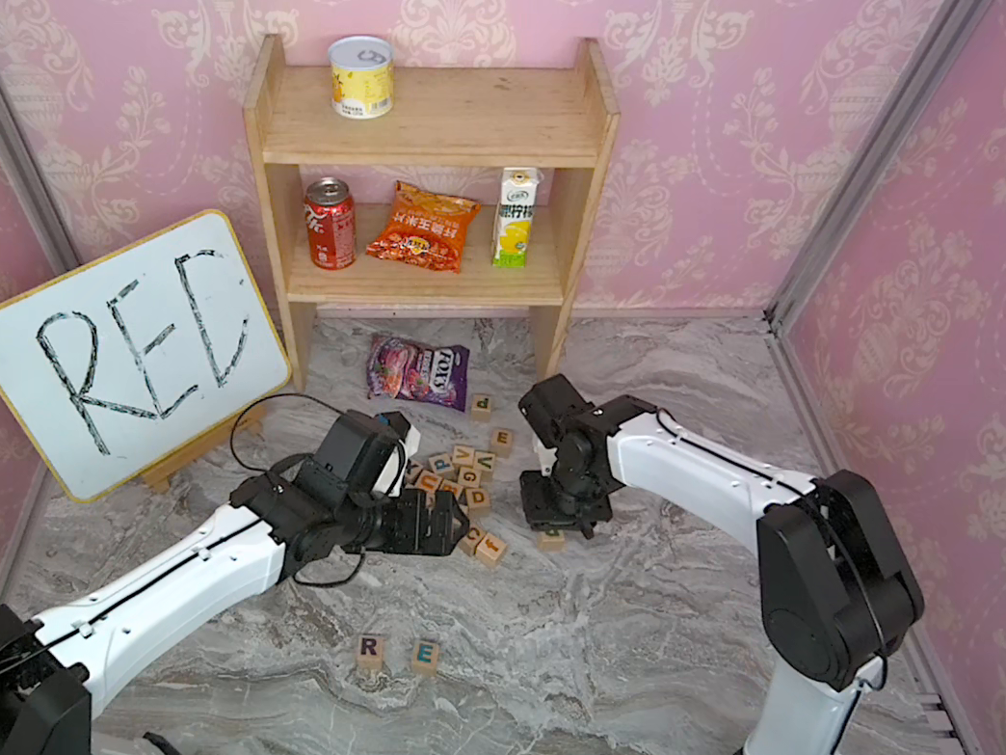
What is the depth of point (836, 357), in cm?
113.5
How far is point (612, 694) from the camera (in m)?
0.84
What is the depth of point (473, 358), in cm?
117.4
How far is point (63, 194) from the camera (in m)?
1.08
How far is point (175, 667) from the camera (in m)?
0.86
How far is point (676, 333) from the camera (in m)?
1.21
